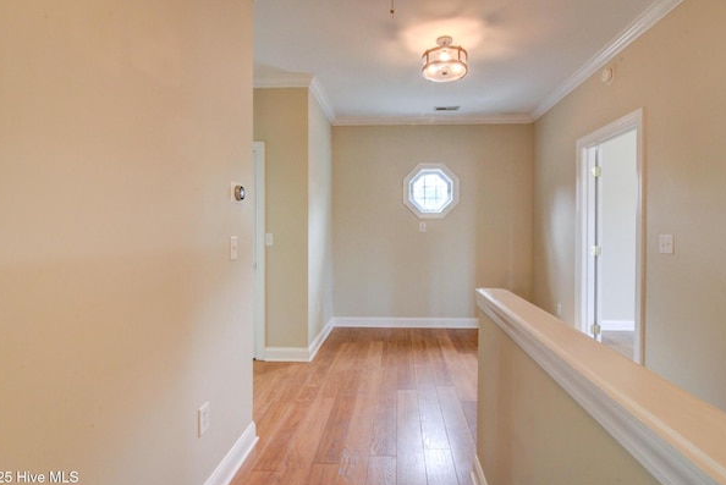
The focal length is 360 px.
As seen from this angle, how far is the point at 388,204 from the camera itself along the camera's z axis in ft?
14.9

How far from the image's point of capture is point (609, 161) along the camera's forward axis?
14.6 ft

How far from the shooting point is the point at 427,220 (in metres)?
4.54

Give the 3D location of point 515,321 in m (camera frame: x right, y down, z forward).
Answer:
(0.48, 0.25, 1.15)

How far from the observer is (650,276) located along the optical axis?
2.32 m

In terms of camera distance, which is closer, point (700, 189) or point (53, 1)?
point (53, 1)

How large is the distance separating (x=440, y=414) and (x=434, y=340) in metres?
1.70

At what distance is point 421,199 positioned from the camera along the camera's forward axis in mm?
4582

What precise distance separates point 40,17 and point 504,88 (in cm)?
359

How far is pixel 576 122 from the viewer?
334 cm

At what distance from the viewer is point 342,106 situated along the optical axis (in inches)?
159

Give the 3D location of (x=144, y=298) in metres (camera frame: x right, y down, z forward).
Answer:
(-0.71, 0.18, 1.16)

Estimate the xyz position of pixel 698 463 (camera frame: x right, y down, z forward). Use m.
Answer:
(0.40, 0.26, 0.43)

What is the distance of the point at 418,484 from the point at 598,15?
2967 millimetres

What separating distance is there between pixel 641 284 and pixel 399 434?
73.0 inches

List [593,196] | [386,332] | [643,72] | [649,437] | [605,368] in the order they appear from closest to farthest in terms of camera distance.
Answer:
1. [649,437]
2. [605,368]
3. [643,72]
4. [593,196]
5. [386,332]

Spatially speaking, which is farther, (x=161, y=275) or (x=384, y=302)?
(x=384, y=302)

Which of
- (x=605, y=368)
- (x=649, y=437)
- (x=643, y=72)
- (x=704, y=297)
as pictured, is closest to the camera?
(x=649, y=437)

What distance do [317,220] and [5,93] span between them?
3.02m

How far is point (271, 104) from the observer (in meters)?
3.25

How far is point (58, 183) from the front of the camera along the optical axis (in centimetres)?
85

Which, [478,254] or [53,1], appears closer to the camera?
[53,1]

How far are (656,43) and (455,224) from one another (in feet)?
8.38
